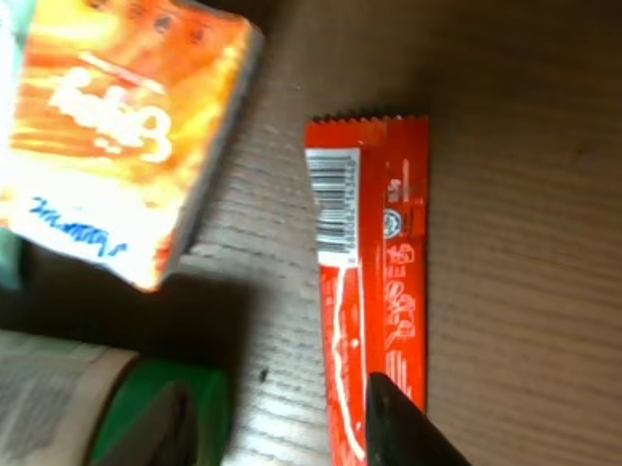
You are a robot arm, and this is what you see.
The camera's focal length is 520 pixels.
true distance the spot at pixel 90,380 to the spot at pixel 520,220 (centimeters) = 12.6
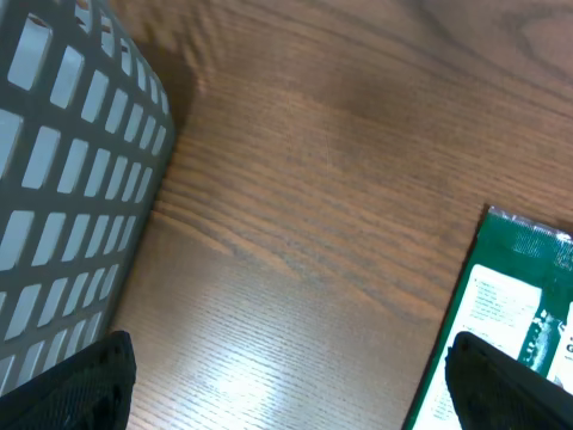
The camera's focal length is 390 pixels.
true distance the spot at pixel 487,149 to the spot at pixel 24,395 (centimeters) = 32.4
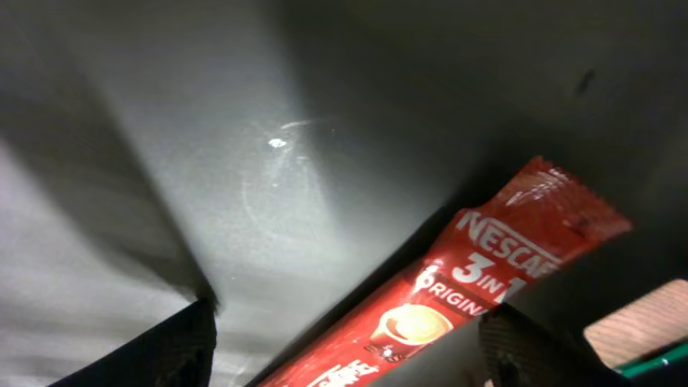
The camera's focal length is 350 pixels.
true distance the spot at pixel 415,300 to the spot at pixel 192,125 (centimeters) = 6.4
